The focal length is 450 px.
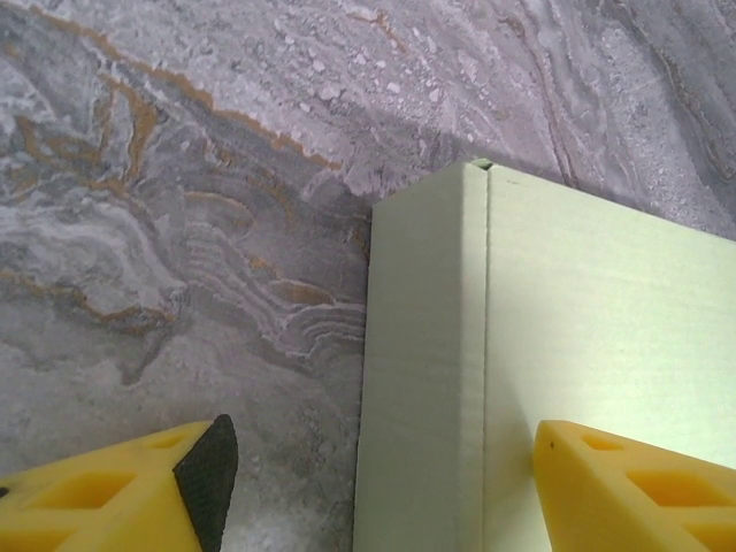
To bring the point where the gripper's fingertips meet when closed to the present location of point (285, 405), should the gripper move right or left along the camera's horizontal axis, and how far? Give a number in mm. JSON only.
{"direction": "left", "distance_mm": 23}

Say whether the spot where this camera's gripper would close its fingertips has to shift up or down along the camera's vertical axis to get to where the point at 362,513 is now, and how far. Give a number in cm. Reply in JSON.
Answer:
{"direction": "down", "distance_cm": 2.4}

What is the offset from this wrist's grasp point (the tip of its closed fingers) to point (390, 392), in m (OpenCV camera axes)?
(0.003, -0.008, 0.014)

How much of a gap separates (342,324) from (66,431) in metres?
0.063

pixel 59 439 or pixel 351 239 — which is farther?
pixel 351 239

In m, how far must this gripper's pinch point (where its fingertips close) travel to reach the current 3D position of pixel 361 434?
0.023

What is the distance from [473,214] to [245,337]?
5.9 cm

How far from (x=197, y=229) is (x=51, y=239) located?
2.8cm

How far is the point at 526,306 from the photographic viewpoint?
97mm

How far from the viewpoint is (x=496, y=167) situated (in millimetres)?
97

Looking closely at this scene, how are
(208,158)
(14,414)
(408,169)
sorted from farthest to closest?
(408,169) > (208,158) > (14,414)

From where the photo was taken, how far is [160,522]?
65 millimetres

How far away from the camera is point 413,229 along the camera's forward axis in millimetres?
106

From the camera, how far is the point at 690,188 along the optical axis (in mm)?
228

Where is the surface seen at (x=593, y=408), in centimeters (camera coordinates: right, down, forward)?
(5.2, 3.1, 10.5)

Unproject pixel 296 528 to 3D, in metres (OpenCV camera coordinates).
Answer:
(-0.019, 0.060, 0.108)

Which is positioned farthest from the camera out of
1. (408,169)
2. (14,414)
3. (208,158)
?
(408,169)

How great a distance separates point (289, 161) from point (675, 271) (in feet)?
0.369

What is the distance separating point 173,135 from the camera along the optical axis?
0.333 feet

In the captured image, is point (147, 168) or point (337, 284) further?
point (337, 284)

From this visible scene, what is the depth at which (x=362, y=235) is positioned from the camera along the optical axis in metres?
0.125

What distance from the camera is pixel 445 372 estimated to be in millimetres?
91

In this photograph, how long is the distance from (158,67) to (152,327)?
0.058m

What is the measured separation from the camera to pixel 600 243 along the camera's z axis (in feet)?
0.367

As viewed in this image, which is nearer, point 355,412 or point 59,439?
point 59,439

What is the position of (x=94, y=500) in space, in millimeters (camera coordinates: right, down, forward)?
(-44, 35, 71)

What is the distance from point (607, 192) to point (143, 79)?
175 mm
